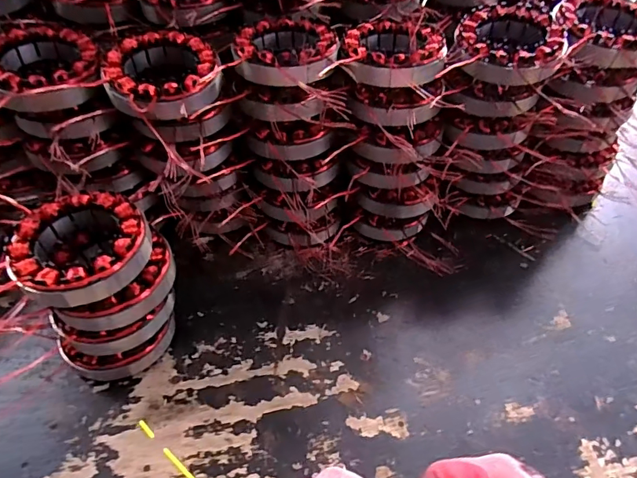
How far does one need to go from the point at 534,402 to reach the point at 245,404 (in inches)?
8.95

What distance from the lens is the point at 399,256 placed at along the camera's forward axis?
45.7cm

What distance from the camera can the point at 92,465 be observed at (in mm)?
330

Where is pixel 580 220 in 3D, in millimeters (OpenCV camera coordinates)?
(280, -20, 484)

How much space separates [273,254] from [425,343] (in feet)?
0.563

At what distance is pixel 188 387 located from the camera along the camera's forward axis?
36.9cm

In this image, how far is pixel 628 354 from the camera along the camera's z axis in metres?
0.388

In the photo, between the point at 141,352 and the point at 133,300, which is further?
the point at 141,352

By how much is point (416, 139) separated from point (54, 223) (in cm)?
28.7

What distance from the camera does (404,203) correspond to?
42.5 centimetres

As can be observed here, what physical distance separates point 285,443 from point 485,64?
0.331 metres

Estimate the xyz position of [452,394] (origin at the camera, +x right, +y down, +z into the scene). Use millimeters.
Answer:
(107, 124, 366)

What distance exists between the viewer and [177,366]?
381 mm

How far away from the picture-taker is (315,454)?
335 millimetres

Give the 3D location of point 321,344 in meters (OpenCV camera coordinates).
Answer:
(0.003, 0.091, 0.396)

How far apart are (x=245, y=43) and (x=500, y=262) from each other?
0.312m

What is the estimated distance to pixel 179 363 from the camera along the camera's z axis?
38.2 cm

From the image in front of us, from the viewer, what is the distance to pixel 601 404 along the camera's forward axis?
359 millimetres

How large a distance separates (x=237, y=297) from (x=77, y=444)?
0.543 feet

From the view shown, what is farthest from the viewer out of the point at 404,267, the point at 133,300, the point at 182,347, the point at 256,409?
the point at 404,267

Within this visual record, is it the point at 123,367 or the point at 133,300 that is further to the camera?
the point at 123,367

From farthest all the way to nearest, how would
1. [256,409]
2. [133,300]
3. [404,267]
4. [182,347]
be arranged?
[404,267] > [182,347] > [256,409] > [133,300]
